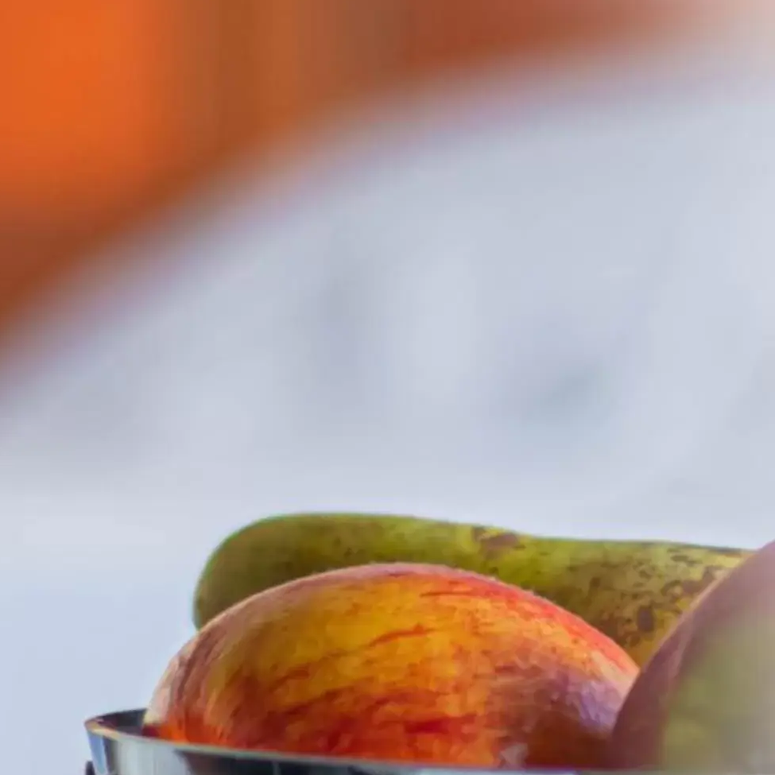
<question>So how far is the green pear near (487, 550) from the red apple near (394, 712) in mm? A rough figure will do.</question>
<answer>130 millimetres</answer>
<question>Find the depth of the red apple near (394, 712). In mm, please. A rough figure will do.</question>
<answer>654 millimetres</answer>
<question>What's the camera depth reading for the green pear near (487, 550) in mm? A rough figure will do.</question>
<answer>778 millimetres</answer>
